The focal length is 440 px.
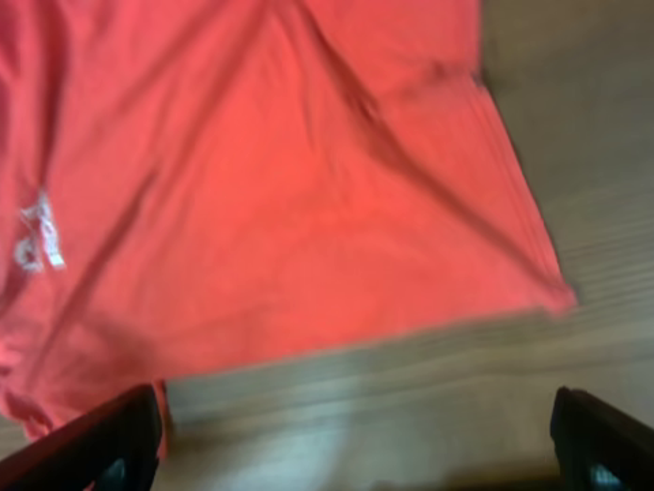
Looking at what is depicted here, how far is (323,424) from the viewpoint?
42.9 centimetres

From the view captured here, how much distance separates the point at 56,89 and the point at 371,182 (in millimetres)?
332

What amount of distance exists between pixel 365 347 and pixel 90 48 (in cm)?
38.5

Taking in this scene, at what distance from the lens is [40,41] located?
45.5cm

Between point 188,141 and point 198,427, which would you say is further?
point 198,427

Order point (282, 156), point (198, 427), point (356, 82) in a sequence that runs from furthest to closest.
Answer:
point (198, 427) > point (282, 156) > point (356, 82)

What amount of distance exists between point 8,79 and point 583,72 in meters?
0.54

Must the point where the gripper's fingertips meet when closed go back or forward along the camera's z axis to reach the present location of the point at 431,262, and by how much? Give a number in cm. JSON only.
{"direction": "forward", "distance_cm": 27.6}

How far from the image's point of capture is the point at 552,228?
33.7 cm

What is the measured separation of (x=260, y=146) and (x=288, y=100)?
0.05 m

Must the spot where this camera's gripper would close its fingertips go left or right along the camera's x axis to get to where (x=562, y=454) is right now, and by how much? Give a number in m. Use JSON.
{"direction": "right", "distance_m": 0.041}

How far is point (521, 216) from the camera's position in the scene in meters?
0.34

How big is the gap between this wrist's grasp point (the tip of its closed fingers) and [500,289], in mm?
295

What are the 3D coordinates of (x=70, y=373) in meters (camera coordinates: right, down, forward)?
(-0.283, 0.141, 0.512)

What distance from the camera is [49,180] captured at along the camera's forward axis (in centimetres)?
48.0

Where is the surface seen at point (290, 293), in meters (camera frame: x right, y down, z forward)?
(-0.032, 0.045, 0.415)

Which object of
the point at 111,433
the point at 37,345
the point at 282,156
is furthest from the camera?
the point at 37,345

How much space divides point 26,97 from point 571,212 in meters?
0.53

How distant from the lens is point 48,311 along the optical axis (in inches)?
20.02

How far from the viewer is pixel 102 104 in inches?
17.52

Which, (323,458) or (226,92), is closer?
(226,92)

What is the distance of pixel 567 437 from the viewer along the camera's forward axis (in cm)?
8.4

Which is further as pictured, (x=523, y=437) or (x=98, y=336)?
(x=98, y=336)

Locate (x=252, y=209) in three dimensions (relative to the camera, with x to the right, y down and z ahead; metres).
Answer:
(-0.067, -0.033, 0.413)

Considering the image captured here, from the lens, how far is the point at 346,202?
38.5 cm

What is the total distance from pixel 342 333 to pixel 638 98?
0.30 metres

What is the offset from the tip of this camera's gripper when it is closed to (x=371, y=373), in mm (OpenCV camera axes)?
(33, 83, 311)
